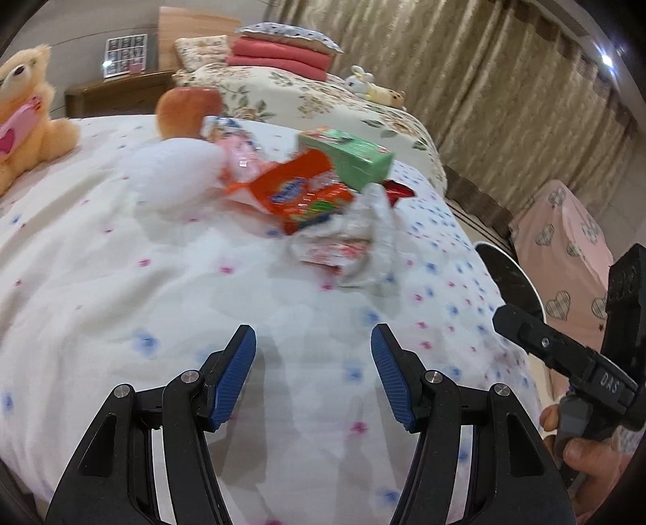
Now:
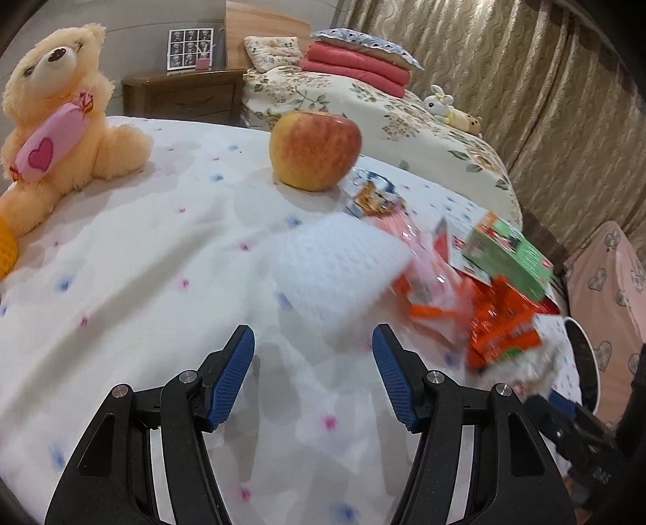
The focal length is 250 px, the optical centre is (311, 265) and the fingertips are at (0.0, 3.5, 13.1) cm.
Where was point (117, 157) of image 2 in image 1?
[55, 142]
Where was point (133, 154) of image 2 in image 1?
[66, 139]
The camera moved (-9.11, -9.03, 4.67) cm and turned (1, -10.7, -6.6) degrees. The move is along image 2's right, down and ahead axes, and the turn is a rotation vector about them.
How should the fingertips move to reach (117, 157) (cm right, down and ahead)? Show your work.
Match in image 1: (55, 142)
Lens distortion: too large to triangulate
Estimated depth ≈ 18.3 cm
Right of the camera ≈ -20.2 cm
Down from the camera ≈ -11.2 cm
Offset = (right, down, depth) − fingertips = (-20.2, -11.2, 18.3) − (0.0, 3.5, 13.1) = (-20.2, -14.7, 5.2) cm
Between the fingers? no
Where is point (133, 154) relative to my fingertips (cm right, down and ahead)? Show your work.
Match in image 1: (66, 139)
Lens distortion: too large to triangulate
Estimated depth ≈ 19.5 cm
Right of the camera ≈ -18.8 cm
Down from the camera ≈ -11.8 cm
Offset = (right, down, depth) − fingertips = (-18.8, -11.8, 19.5) − (0.0, 3.5, 13.1) = (-18.8, -15.3, 6.4) cm
Between the fingers? no
